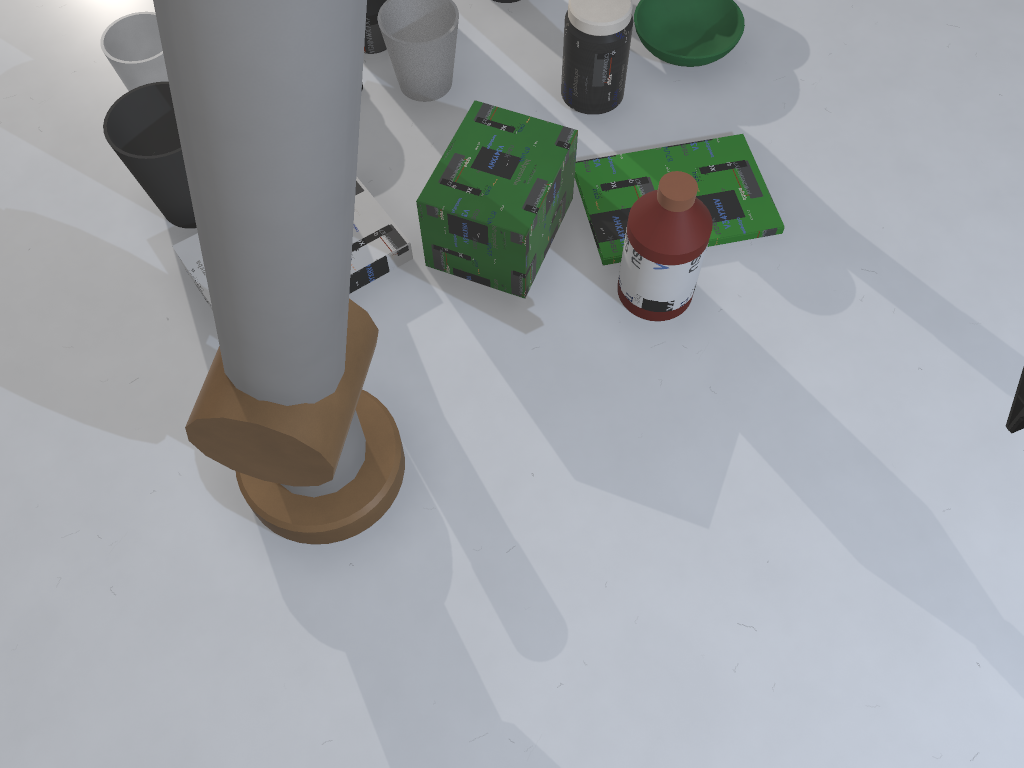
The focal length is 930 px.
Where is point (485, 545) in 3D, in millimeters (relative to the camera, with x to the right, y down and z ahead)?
(-21, 126, 723)

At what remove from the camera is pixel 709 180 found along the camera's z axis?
0.888 meters

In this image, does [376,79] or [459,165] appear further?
[376,79]

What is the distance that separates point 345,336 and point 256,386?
0.060 m

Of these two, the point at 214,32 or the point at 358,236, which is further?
the point at 358,236

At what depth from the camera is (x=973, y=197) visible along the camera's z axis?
2.914 ft

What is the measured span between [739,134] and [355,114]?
0.620 metres

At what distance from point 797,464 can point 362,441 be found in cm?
35.1

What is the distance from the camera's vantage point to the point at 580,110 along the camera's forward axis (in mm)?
934

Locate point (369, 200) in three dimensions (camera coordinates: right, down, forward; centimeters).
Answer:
(-13.2, -17.0, 86.0)

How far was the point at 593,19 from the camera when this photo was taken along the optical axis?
2.769 ft

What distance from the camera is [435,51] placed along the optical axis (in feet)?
2.917

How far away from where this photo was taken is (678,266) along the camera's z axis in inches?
29.58

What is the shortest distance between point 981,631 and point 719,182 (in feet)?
1.481

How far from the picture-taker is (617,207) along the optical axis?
873 millimetres

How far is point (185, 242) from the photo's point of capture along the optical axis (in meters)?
0.838
